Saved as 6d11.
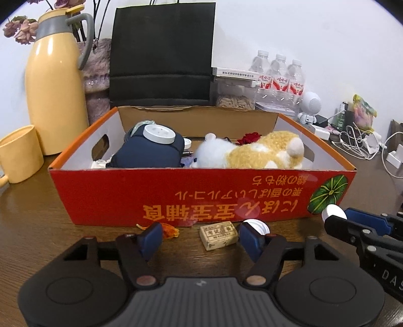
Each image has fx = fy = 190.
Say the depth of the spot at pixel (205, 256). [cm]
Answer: 15.5 centimetres
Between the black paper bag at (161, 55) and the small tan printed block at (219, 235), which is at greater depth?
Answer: The black paper bag
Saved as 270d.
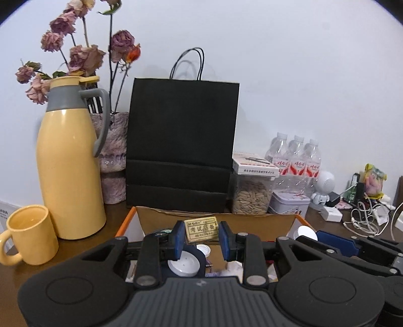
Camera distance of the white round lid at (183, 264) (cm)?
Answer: 21.5 centimetres
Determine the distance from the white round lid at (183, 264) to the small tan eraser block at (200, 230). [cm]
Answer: 9.2 centimetres
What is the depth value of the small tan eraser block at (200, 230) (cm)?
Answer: 15.1 centimetres
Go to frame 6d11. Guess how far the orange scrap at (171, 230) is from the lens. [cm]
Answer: 16.7 centimetres
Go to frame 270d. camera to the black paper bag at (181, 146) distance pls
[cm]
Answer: 42.3 centimetres
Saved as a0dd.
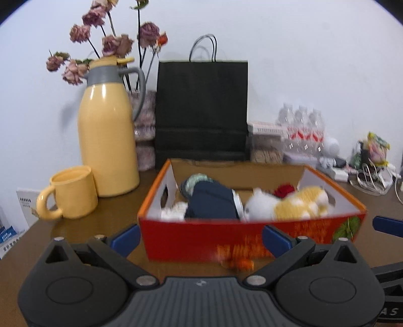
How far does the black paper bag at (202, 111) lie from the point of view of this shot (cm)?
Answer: 48.3 centimetres
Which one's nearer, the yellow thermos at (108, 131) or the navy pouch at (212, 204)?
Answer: The navy pouch
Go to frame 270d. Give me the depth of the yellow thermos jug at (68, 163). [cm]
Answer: 26.4 centimetres
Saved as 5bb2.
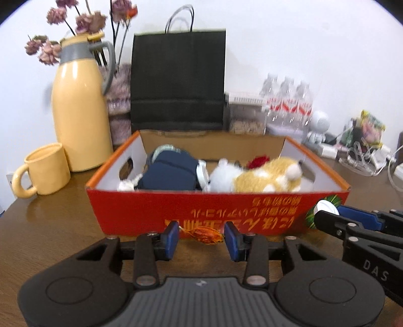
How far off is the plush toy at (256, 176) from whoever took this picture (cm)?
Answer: 21.0 centimetres
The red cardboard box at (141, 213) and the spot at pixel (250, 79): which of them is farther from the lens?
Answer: The spot at pixel (250, 79)
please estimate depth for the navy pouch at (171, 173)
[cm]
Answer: 24.5 centimetres
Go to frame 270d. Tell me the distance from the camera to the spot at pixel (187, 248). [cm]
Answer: 26.7 centimetres
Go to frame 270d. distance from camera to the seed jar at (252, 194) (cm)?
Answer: 45.4 centimetres
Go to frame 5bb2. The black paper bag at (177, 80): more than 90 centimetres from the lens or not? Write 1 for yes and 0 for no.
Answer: 0
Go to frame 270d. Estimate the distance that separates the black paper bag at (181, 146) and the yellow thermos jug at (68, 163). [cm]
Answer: 24.9 centimetres
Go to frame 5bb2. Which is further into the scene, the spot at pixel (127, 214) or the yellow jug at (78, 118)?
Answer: The yellow jug at (78, 118)
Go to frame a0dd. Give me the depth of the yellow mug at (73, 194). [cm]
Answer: 28.3 centimetres
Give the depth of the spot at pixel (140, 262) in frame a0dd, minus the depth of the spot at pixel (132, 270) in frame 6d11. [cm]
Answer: 15.4 centimetres
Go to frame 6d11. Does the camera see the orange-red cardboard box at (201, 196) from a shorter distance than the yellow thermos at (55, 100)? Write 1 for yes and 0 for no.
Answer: 1
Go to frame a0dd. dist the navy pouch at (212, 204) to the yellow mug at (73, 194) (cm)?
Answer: 25.0 centimetres
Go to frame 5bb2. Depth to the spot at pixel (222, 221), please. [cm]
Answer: 20.0 centimetres
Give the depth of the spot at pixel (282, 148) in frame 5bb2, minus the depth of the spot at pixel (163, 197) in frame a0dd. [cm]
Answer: 8.4 centimetres
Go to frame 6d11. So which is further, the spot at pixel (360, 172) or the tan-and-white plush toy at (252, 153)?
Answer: The spot at pixel (360, 172)
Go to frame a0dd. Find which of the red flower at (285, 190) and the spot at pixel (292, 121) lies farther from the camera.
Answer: The spot at pixel (292, 121)
